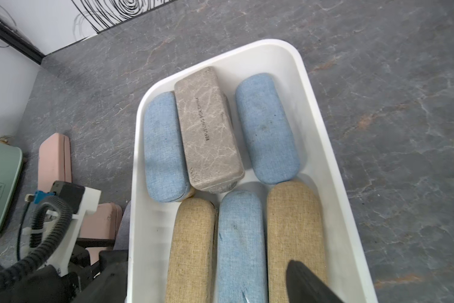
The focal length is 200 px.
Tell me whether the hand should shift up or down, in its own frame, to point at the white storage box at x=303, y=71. up
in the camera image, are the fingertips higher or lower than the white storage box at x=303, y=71 lower
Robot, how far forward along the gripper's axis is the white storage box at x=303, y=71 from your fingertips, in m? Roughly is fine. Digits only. 0.19
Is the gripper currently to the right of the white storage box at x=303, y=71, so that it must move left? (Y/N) N
